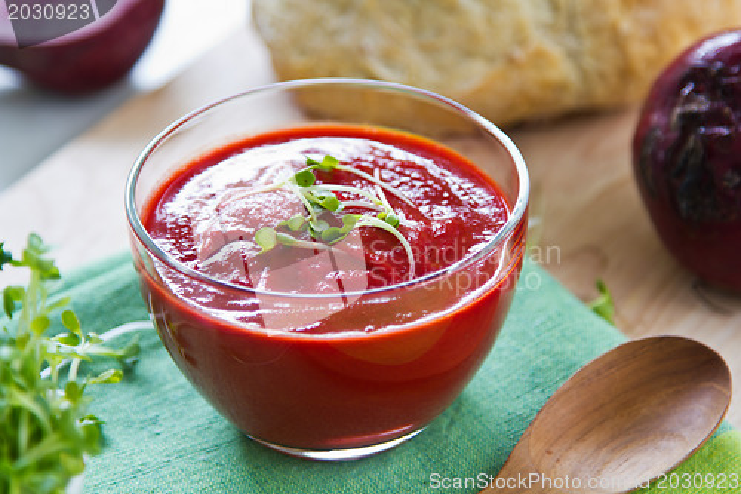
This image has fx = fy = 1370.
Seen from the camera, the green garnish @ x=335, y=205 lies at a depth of 38 cm.
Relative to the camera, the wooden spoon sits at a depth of 41 cm.
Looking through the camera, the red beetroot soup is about 35 cm away.
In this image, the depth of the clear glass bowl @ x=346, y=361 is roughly 36 cm.
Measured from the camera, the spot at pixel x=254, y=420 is 39 cm away.
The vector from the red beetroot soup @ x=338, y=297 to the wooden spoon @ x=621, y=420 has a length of 11 cm.
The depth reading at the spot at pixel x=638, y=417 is 41 cm.
